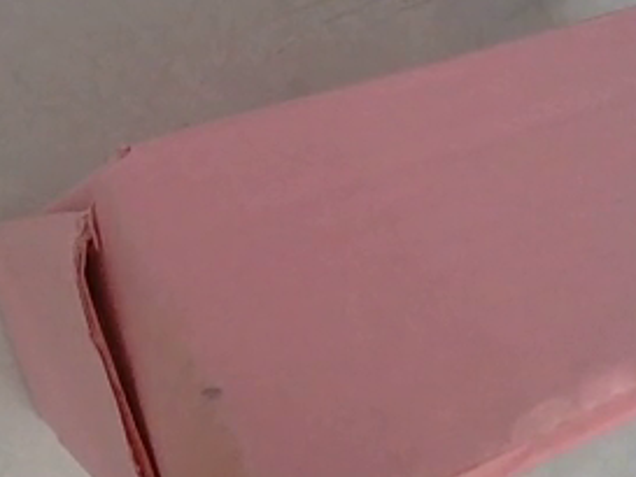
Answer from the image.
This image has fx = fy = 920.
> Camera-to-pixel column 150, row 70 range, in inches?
I'd say 7.5 inches.
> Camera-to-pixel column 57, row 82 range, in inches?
I'd say 7.2 inches.
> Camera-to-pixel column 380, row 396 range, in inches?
I'd say 3.2 inches.
